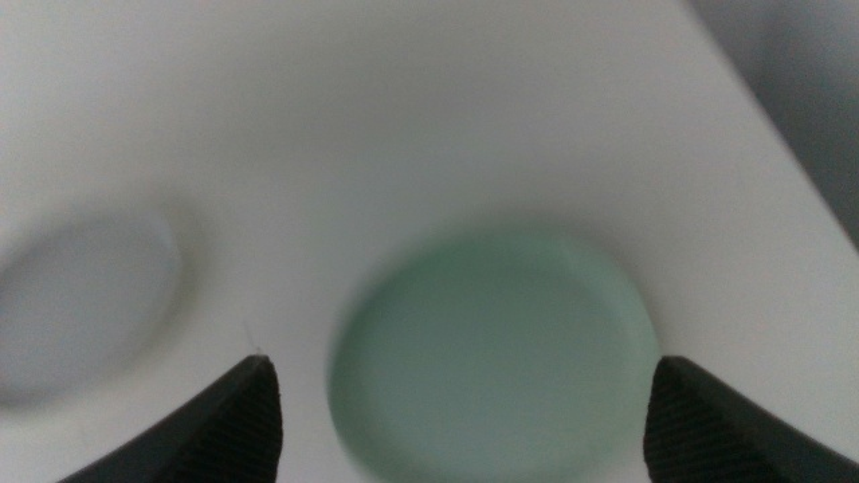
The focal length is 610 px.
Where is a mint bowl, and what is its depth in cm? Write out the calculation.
Location: (495, 352)
Edges: (332, 354), (659, 354)
Span in pixels = 659 - 332 = 327 px
True span ~ 19.2 cm
Distance = focal length * true span / span in pixels = 610 * 19.2 / 327 = 35.8 cm
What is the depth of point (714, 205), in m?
0.385
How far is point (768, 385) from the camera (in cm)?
31.4
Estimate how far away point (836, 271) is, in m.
0.341
